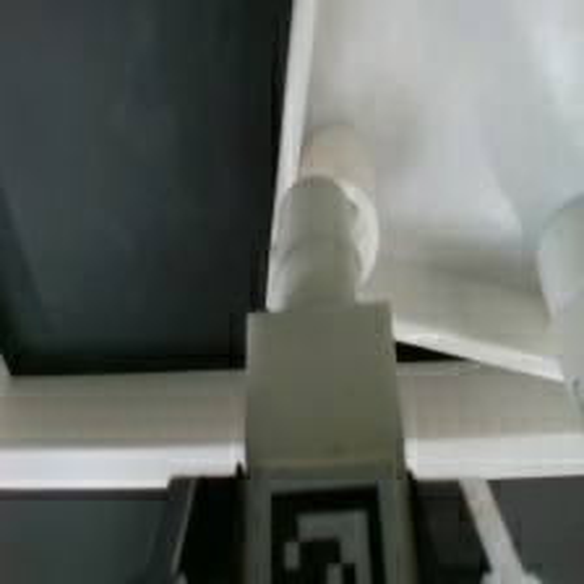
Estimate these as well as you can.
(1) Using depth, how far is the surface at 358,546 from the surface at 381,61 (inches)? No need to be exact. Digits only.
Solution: 4
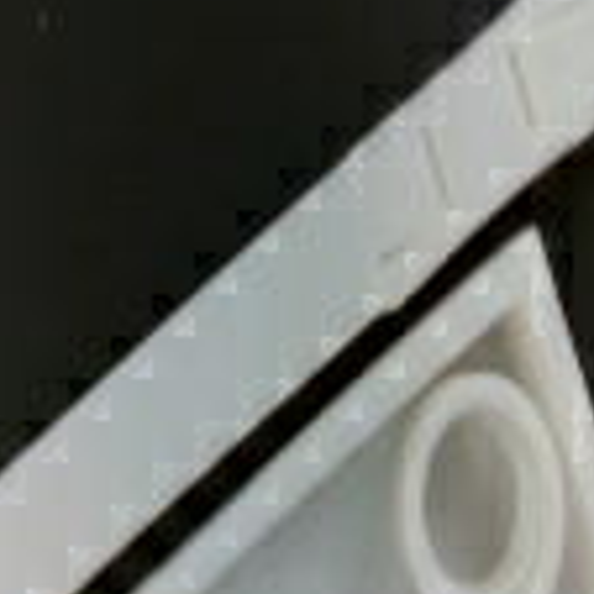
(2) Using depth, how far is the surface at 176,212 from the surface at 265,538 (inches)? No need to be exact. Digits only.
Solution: 2
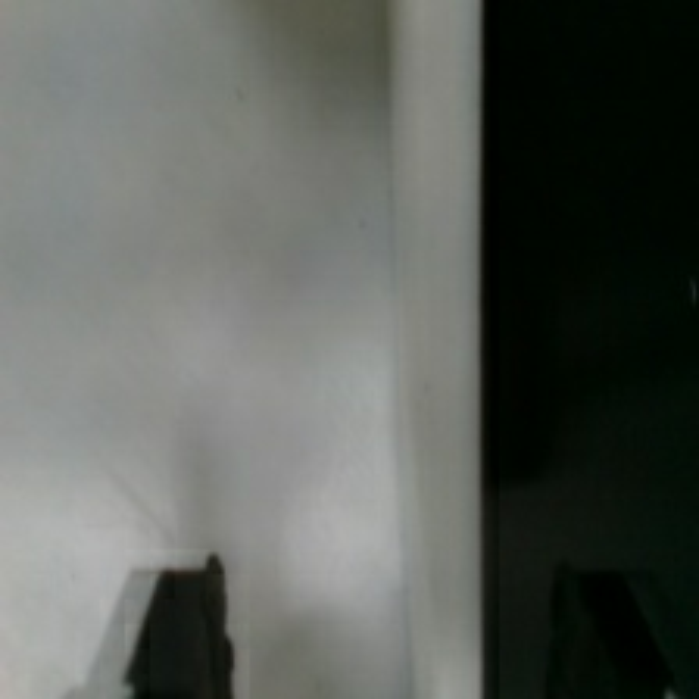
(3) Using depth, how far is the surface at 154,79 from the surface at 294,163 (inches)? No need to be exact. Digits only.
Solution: 1
